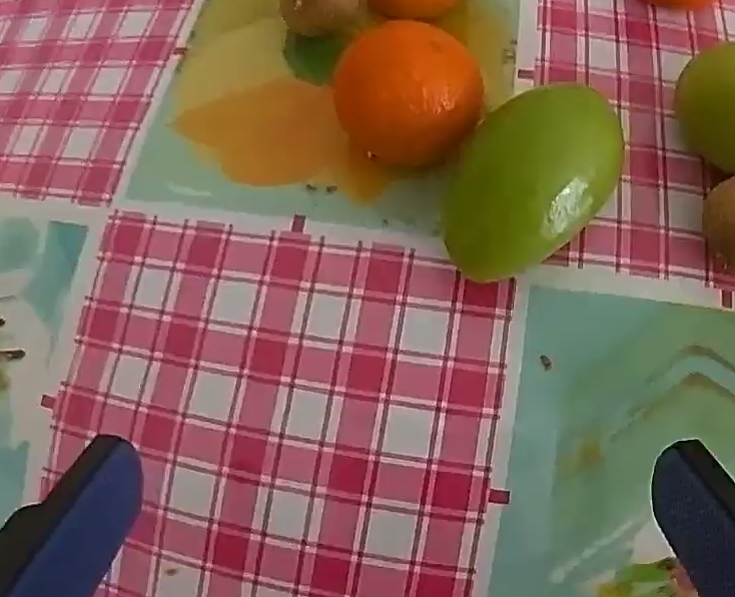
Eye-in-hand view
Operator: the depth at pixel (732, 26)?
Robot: about 177 millimeters
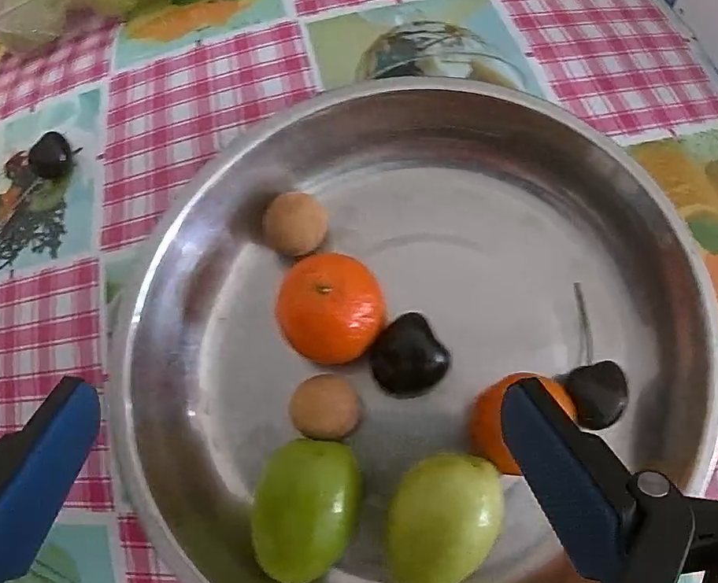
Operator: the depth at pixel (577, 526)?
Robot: about 77 millimeters
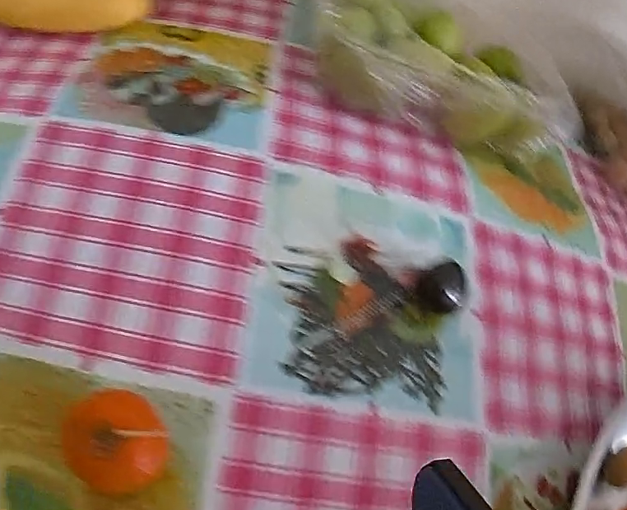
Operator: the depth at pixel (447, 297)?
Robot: about 240 millimeters
